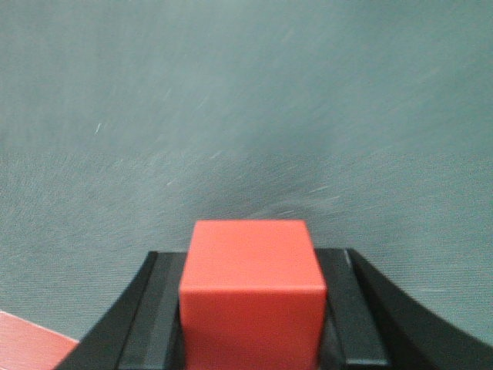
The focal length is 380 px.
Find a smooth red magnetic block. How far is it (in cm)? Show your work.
Pixel: (254, 288)
Opposite edges: (179, 295), (326, 295)
Span in pixels = 326 - 179 = 147 px
Real span ≈ 3.6 cm
Distance = focal length · real span / span in pixels = 380 · 3.6 / 147 = 9.3 cm
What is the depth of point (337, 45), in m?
0.326
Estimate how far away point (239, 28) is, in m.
0.345
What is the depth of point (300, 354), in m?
0.094
